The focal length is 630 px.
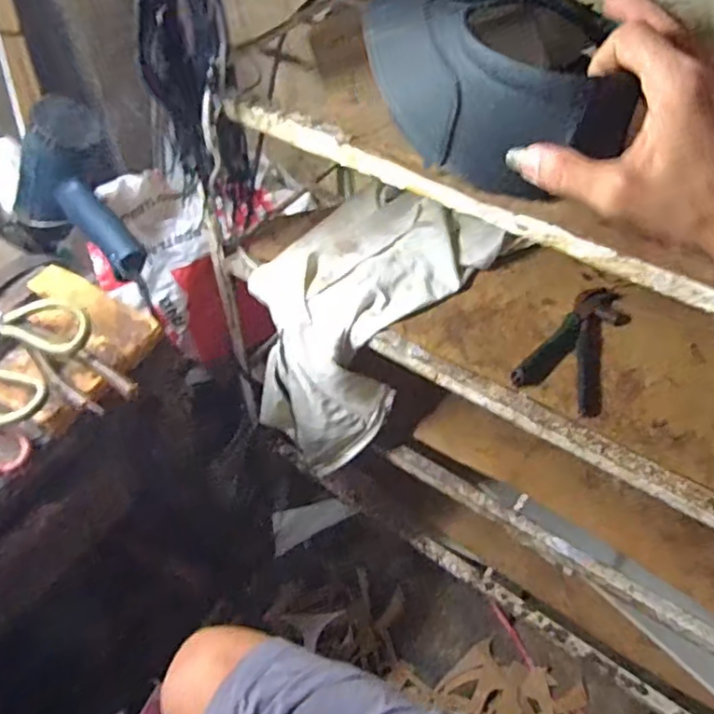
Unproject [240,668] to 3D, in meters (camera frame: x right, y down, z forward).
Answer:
(-0.096, 0.258, 0.522)

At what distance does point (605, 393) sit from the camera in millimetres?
632

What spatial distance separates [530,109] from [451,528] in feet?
2.44

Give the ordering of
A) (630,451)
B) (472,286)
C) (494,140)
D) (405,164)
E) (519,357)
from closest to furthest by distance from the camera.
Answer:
(494,140) → (405,164) → (630,451) → (519,357) → (472,286)

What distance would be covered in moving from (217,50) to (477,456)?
0.56m

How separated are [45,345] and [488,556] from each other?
0.69m

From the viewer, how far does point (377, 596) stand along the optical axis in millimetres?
1043

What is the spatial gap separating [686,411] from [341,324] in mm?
359

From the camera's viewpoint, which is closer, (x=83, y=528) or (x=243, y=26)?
(x=83, y=528)

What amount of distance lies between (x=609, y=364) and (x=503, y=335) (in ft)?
0.36

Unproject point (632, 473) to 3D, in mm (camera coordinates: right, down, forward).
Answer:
(254, 108, 582)

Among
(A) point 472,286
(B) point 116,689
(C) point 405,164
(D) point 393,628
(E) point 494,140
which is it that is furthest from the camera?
(D) point 393,628

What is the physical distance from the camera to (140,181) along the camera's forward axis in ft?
2.75

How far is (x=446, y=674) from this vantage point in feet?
3.21

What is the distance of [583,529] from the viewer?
77.9 cm

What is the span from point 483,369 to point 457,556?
0.43 meters

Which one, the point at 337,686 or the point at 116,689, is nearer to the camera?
the point at 337,686

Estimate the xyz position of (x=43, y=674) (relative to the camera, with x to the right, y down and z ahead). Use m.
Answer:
(-0.432, 0.437, 0.869)

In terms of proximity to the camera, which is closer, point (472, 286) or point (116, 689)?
point (472, 286)

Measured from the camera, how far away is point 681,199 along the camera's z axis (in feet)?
1.07

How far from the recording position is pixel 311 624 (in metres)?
1.00

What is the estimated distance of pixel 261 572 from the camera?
1050 mm

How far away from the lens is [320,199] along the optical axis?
3.078ft
